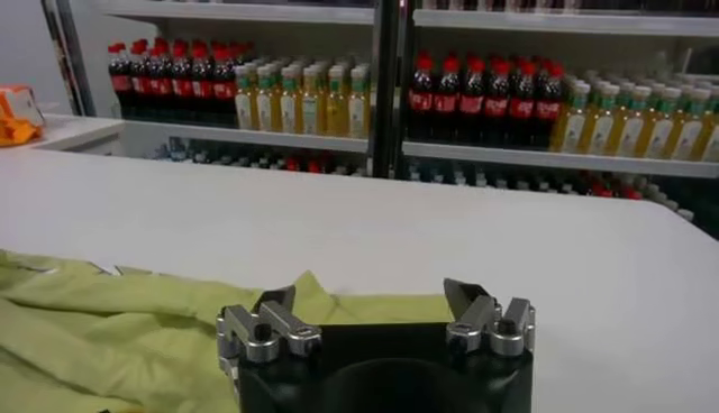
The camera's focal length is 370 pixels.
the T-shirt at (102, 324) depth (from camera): 31.5 centimeters.
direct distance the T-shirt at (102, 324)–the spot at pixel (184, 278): 8.4 centimeters.
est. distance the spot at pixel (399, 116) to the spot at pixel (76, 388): 90.2 centimeters.
